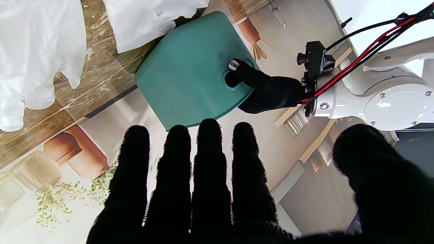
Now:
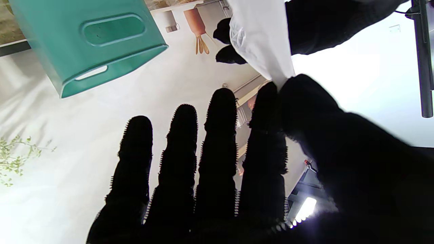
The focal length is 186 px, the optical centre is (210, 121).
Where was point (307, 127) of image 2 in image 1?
on the gripper
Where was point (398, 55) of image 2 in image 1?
out of view
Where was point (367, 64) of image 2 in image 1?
out of view
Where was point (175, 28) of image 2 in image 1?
hidden
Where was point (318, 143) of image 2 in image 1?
on the gripper
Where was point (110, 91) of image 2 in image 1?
hidden
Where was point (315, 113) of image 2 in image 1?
on the gripper
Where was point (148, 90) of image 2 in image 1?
hidden
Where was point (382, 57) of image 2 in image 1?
out of view
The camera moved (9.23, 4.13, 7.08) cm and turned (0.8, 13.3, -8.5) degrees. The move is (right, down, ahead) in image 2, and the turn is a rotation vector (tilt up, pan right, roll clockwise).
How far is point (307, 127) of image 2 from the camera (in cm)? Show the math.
Same point in image 1: it moves with the camera, so can't triangulate
Depth by eye ~ 6.8 cm
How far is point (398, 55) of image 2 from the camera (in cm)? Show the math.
Same point in image 1: out of view, so can't triangulate
Depth by eye ~ 107.8 cm
